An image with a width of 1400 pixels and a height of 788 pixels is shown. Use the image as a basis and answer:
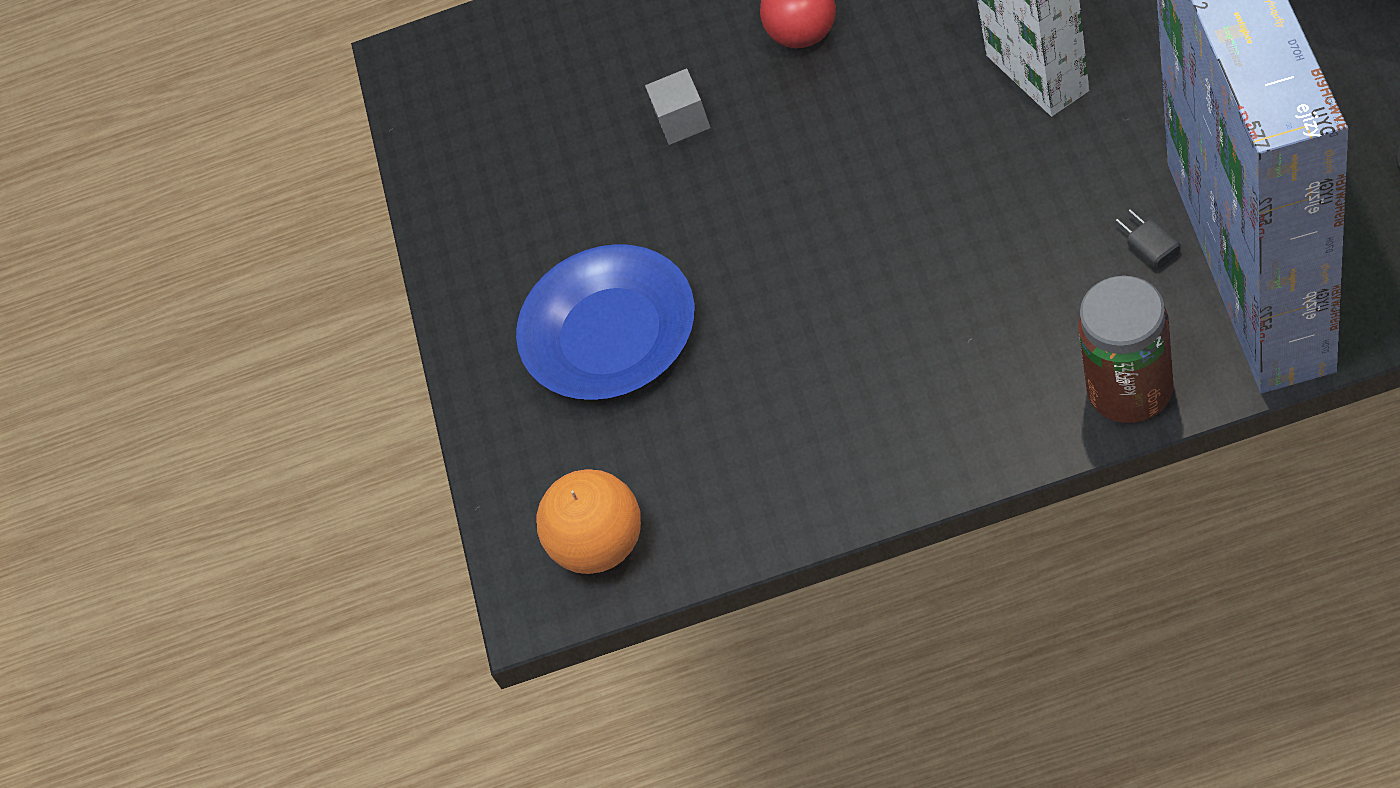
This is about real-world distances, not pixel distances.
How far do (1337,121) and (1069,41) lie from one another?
38.4 cm

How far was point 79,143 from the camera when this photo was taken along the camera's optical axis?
3.16 metres

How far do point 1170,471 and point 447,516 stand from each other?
2.846 feet

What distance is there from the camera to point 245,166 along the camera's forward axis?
306.8cm

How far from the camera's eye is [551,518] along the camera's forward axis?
62.95 inches

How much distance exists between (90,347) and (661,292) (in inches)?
56.85

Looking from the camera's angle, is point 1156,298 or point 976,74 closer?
point 1156,298

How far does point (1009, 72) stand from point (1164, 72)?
7.90 inches

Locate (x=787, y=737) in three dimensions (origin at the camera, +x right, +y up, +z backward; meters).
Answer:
(0.097, -0.382, -2.450)

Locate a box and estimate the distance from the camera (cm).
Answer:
(1259, 176), 137.7 cm

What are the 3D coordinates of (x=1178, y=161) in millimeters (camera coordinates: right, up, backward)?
(361, 175, -1664)

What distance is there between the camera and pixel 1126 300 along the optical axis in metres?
1.53

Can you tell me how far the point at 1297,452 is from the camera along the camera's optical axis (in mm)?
2494

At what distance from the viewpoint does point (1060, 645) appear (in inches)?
95.90

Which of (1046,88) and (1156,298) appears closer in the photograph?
(1156,298)

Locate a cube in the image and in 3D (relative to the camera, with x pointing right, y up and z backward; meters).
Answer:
(678, 106), at (-0.018, 0.236, -1.809)

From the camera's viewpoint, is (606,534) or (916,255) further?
(916,255)

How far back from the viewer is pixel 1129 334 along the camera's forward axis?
1.52 metres

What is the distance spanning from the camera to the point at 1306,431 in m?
2.50
